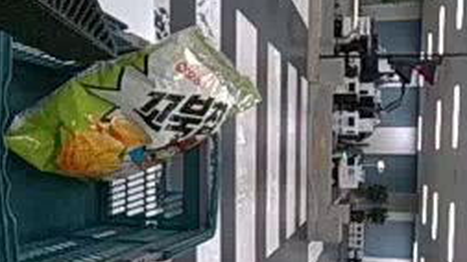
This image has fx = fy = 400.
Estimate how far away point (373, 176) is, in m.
13.813
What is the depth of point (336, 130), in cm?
910.3
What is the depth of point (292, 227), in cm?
552.0
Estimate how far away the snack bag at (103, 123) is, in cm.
37.9
